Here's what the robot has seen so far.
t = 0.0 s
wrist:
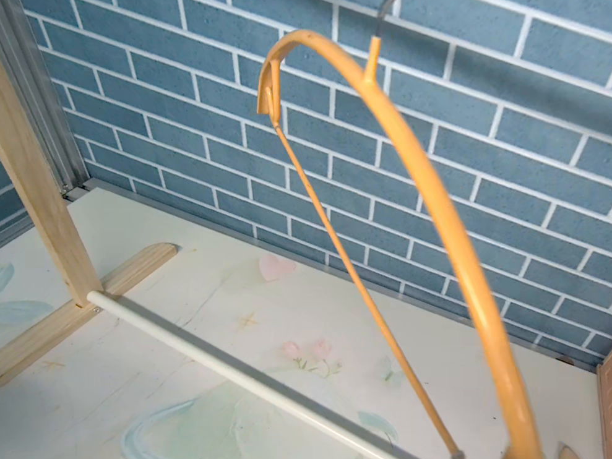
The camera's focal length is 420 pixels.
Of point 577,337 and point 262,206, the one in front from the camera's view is point 577,337.
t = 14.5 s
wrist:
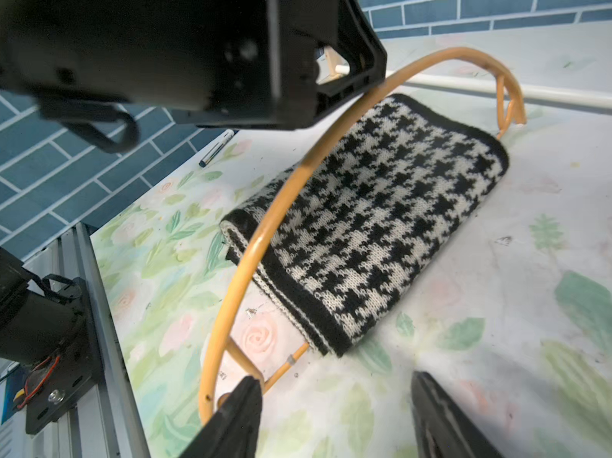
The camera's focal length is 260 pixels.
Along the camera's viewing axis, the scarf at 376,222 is 0.194 metres out.
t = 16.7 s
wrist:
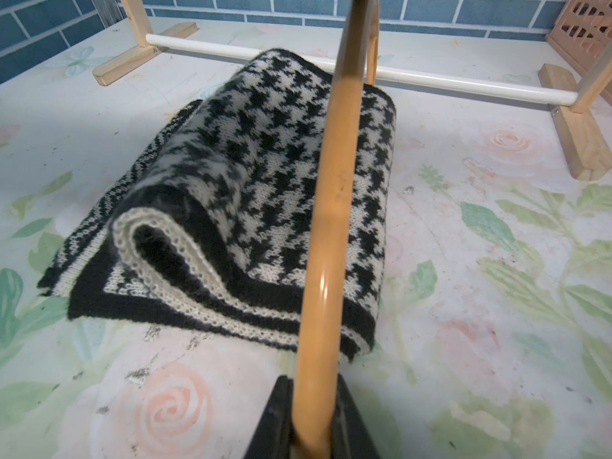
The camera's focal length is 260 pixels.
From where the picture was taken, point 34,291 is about 0.180 metres away.
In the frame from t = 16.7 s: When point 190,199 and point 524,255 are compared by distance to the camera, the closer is point 190,199.
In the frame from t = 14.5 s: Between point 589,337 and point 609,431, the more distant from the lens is point 589,337.
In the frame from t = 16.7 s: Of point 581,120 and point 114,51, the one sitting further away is point 114,51.
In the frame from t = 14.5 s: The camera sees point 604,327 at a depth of 0.145 metres.
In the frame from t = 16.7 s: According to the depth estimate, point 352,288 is 0.129 metres from the camera.
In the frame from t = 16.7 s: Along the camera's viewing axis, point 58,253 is 0.198 metres out.
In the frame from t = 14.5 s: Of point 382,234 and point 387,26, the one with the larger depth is point 387,26.
